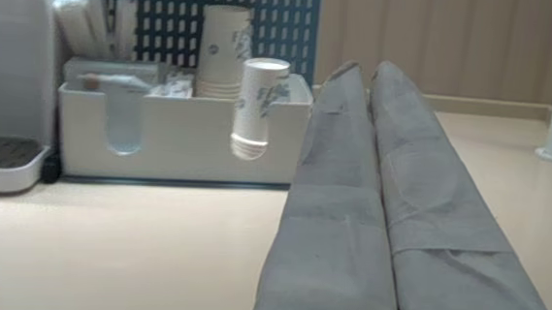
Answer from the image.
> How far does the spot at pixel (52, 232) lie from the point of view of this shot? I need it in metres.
0.620 m
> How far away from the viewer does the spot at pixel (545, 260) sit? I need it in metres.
0.638 m
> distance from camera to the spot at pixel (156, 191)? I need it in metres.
0.719 m
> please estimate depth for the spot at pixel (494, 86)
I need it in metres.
1.122 m
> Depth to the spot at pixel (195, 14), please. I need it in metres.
0.811 m
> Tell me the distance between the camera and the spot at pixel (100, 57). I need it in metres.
0.742 m
